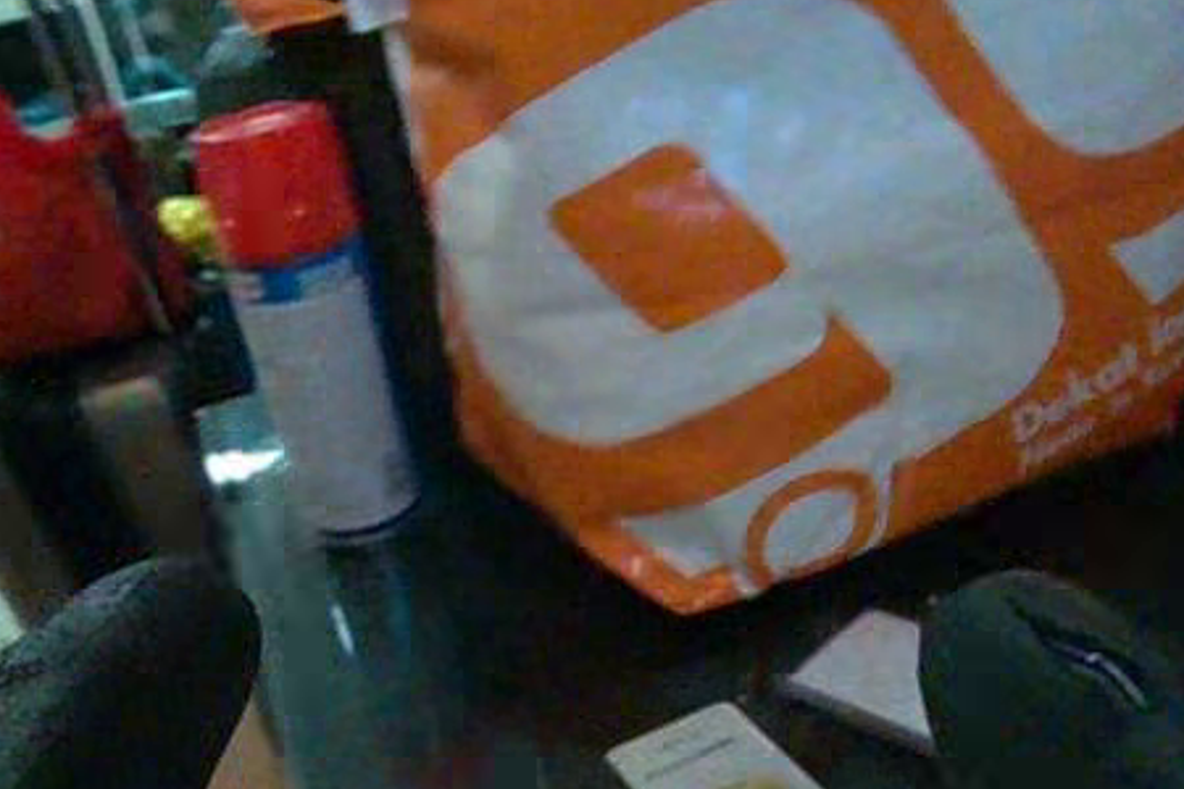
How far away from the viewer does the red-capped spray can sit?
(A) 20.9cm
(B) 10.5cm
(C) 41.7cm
(C)
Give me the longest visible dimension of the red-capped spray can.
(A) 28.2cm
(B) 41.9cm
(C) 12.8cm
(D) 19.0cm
(D)
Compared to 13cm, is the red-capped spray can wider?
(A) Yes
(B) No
(B)
